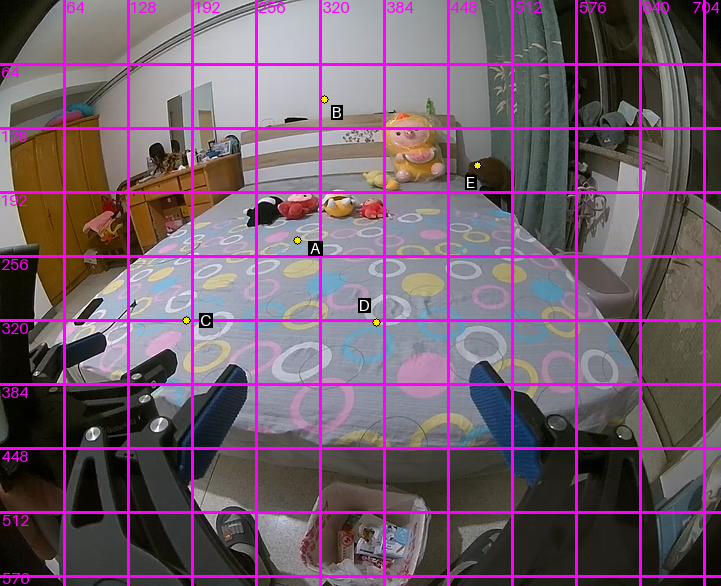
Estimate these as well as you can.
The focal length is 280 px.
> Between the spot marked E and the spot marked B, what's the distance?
129.7 cm
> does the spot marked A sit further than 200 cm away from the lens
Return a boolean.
False
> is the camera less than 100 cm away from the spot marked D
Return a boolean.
True
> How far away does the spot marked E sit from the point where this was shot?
165.7 cm
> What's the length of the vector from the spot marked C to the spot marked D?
49.1 cm
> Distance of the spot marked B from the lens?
184.0 cm
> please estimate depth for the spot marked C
62.1 cm
